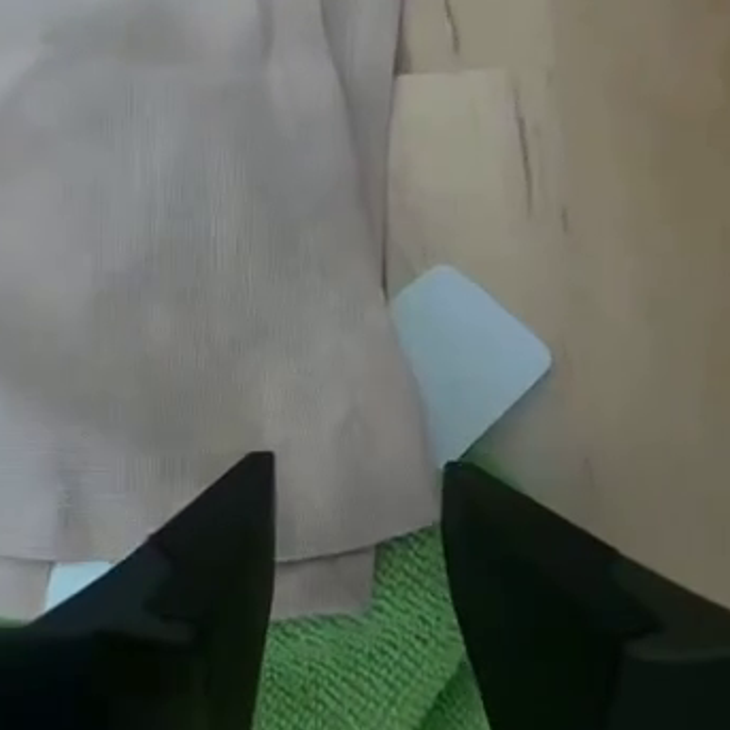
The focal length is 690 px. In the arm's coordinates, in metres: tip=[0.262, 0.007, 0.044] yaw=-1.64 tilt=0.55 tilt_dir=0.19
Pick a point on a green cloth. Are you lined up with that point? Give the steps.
Green cloth: pixel (369, 684)
Going straight down, the gripper lands at: (374, 483)
Gap right in the picture ≈ -0.001 m
Gap up in the picture ≈ -0.040 m
Picture right, in the arm's axes = (cos(yaw), sin(yaw)) = (cos(-1.64), sin(-1.64)) = (-0.069, -0.998)
Picture up, in the arm's axes = (-sin(yaw), cos(yaw)) = (0.998, -0.069)
Move = gap right × picture right + gap up × picture up = -0.001 × (-0.069, -0.998) + (-0.040) × (0.998, -0.069) = (-0.040, 0.004) m
New position = tip + move = (0.262, 0.007) + (-0.040, 0.004) = (0.222, 0.011) m
Distance to move = √((-0.040)² + 0.004²) = 0.040 m
Lined up (within 0.02 m)? 0.040 ≥ 0.02, so no
